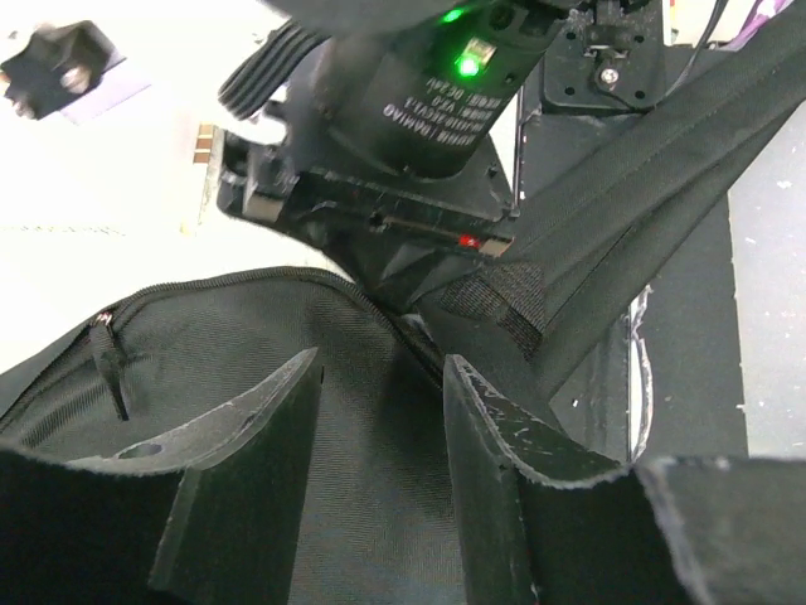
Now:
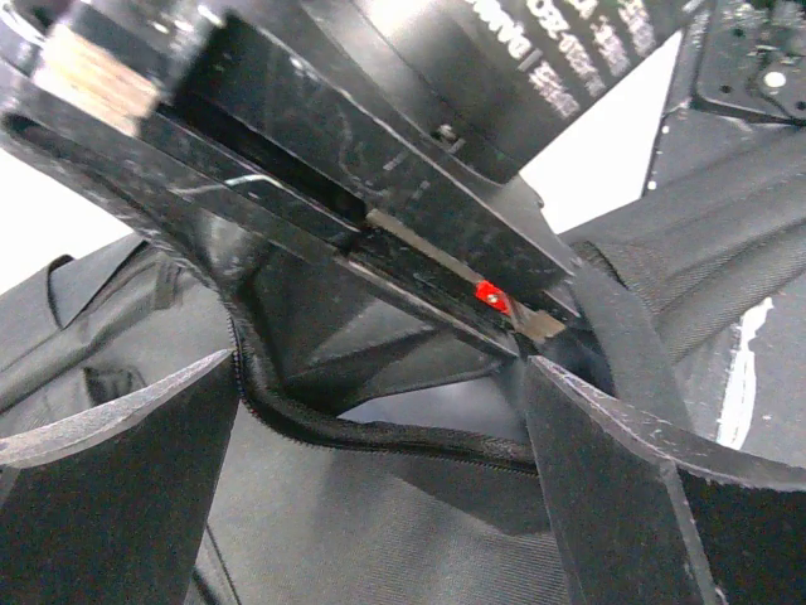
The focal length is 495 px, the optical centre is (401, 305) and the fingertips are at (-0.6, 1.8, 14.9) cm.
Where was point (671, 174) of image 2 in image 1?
[538, 181]
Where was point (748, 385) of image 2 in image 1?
[646, 372]
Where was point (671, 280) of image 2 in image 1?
[549, 294]
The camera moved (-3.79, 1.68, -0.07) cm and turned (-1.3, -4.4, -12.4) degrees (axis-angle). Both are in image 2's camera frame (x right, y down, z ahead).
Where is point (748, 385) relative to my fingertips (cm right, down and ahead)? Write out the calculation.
In image 1: (646, 372)
Lens distortion: small
With the camera's turn undone = (646, 372) rotated by (1.3, 4.4, 12.4) degrees = (674, 420)
Disparity in x = 674 − 748 = -74 px
Pixels from centre = 674 − 401 = 273 px
Depth = (focal length × move right − pixels from centre × move ahead) ÷ disparity = (495 × (-3.79) − 273 × (-0.07)) ÷ (-74) = (-1876.05 − (-19.11)) ÷ (-74) = -1856.94 ÷ (-74) = 25.1 cm
Right of the camera ≈ 17.9 cm
Down from the camera ≈ 4.1 cm
From the fingertips = (right, down, depth) − fingertips = (17.9, 4.1, 25.1) − (-0.6, 1.8, 14.9) = (18.5, 2.3, 10.2) cm
Is that point where the fingertips would close? no
